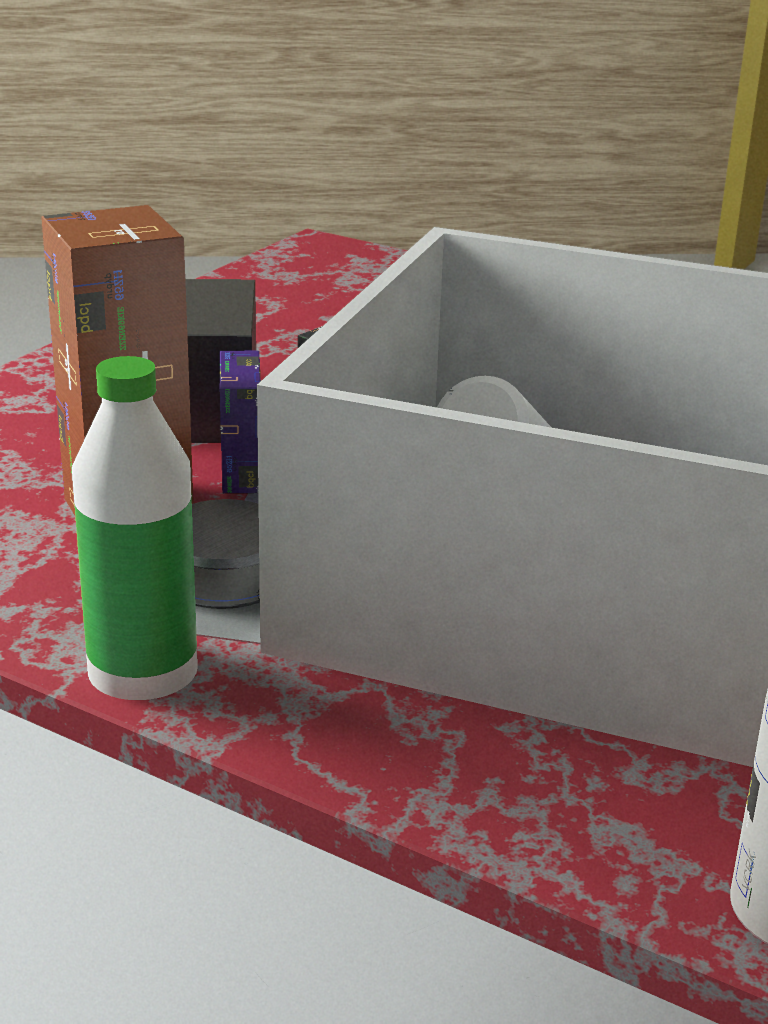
Is the bottle at (135,540) nearer than 1 metre to the camera or not?
A: Yes
B: No
A
Which one is farther, camera-wise: point (536,235) or the box at (239,420)?
A: the box at (239,420)
B: point (536,235)
B
How far is point (510,547) from me, looking through this camera?
A: 0.783 metres
B: 1.528 metres
A
